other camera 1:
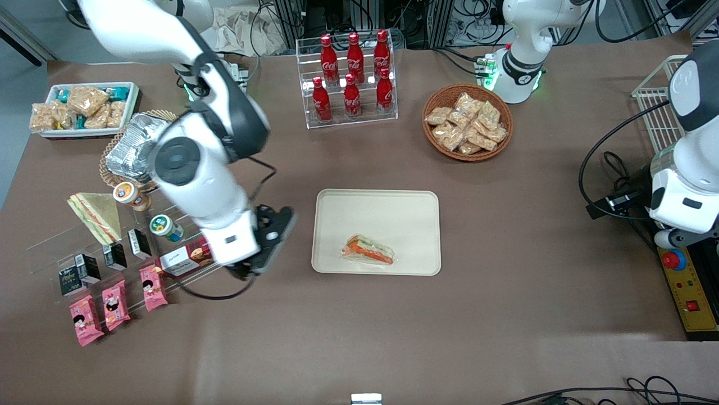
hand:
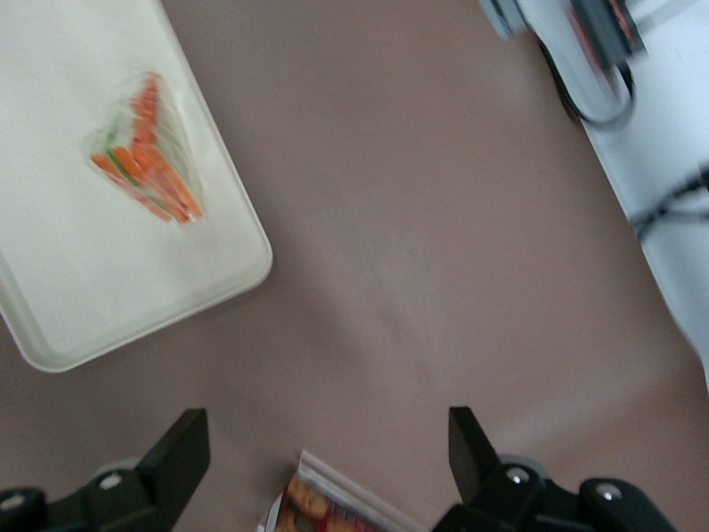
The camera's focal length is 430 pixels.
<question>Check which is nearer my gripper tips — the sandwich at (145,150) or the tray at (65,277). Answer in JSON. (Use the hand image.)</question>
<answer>{"result": "sandwich"}</answer>
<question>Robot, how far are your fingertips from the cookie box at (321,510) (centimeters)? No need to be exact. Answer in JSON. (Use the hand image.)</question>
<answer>{"result_cm": 34}</answer>
